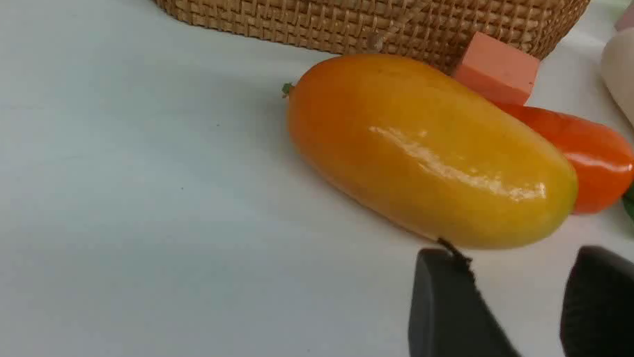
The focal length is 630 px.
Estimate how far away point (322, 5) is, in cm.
30.6
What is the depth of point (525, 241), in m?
0.24
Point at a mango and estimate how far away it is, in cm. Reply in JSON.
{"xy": [426, 151], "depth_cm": 22.8}
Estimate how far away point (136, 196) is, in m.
0.24
